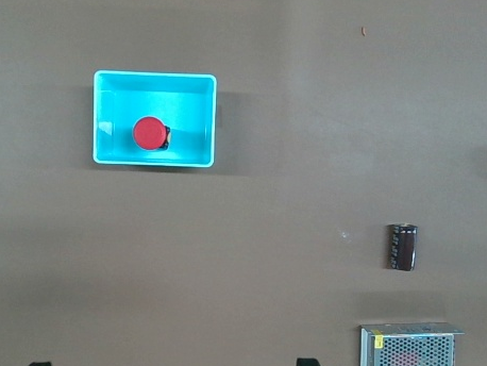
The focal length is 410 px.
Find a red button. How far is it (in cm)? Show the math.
Pixel: (149, 130)
Edge pixels: (137, 121), (162, 145)
Apparent span = √((162 - 137)² + (145 - 121)²) = 35 px
Physical span ≈ 4.0 cm
Depth = focal length · physical span / apparent span = 410 · 4.0 / 35 = 46.9 cm
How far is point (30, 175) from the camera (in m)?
0.567
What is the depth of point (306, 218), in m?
0.577
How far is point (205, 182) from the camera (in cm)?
57.0
